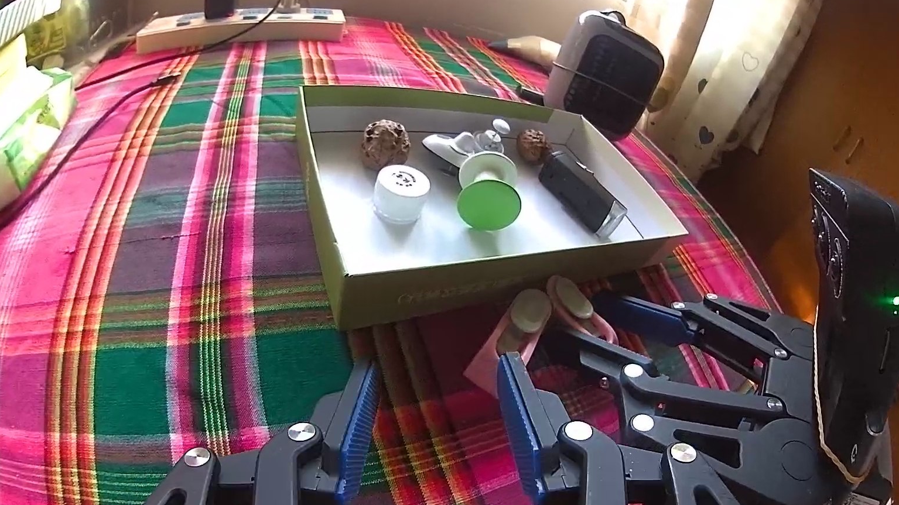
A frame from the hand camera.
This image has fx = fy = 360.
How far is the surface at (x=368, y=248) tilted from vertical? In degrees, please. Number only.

90

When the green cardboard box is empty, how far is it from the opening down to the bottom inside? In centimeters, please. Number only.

4

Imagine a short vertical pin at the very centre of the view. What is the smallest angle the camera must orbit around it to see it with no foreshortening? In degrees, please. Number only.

45

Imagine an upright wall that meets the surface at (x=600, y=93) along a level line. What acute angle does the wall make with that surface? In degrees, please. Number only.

2

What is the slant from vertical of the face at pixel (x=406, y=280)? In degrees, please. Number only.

1

